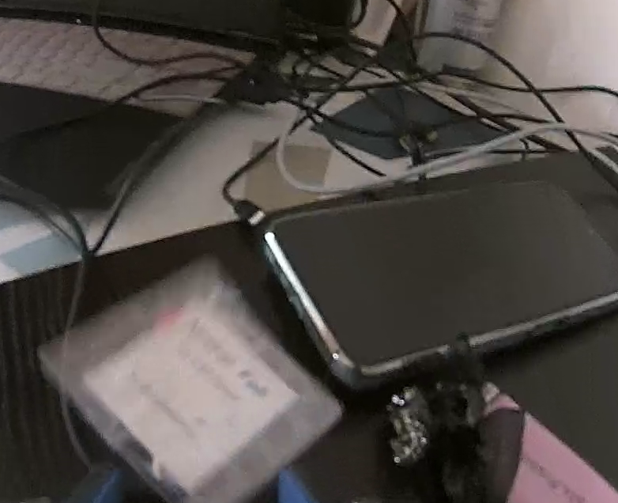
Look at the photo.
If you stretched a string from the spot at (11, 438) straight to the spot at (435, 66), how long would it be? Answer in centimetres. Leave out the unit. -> 42.9
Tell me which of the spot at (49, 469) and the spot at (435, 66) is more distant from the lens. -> spot at (435, 66)
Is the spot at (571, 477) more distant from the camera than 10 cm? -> Yes.
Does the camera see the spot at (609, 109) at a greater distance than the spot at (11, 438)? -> Yes.
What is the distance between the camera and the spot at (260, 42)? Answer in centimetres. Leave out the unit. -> 44.1
